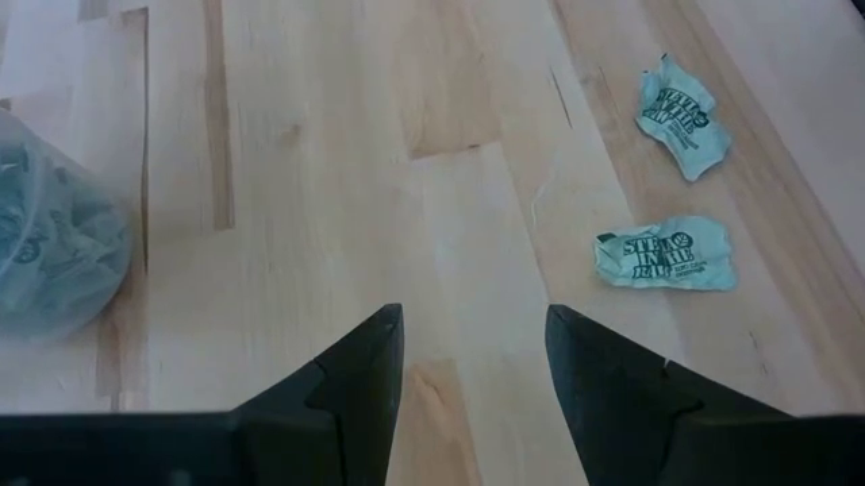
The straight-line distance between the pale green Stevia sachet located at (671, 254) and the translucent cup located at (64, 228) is 0.238 metres.
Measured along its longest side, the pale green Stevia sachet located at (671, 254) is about 0.055 metres.
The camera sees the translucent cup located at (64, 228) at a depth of 0.165 metres.
